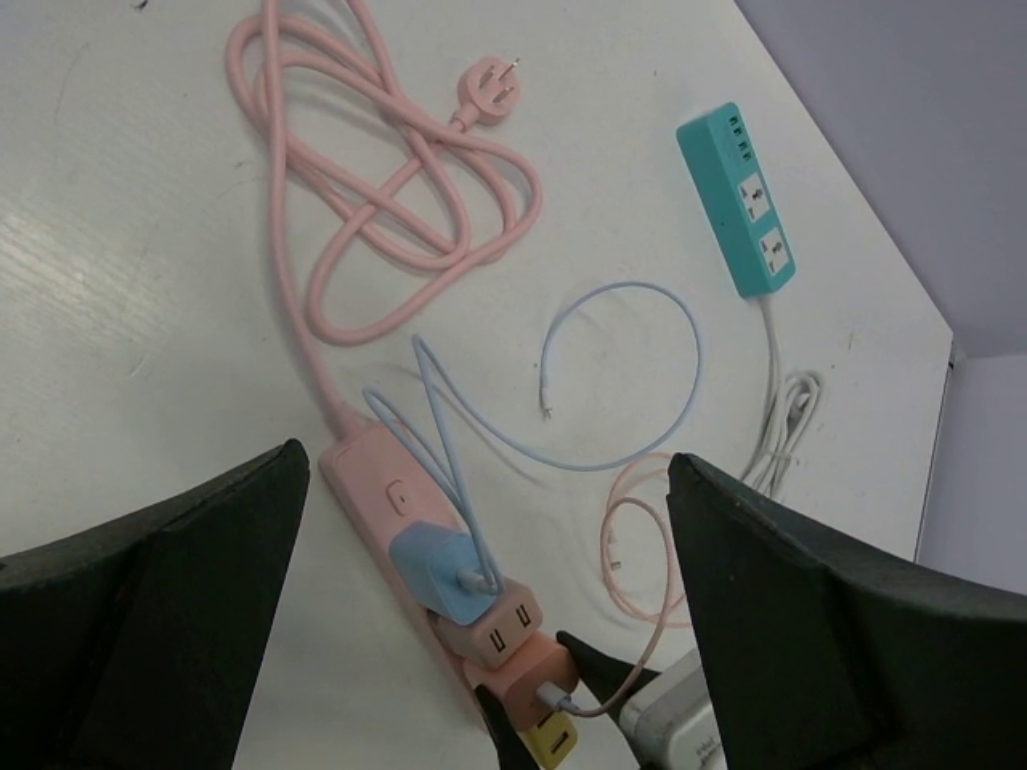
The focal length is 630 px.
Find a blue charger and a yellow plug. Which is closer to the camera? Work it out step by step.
Blue charger: pixel (714, 143), depth ~ 49.3 cm
Yellow plug: pixel (551, 738), depth ~ 31.7 cm
Comparison: 31.7 < 49.3
Closer: yellow plug
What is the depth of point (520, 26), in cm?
41.9
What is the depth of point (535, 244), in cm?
41.9
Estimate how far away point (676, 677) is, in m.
0.179
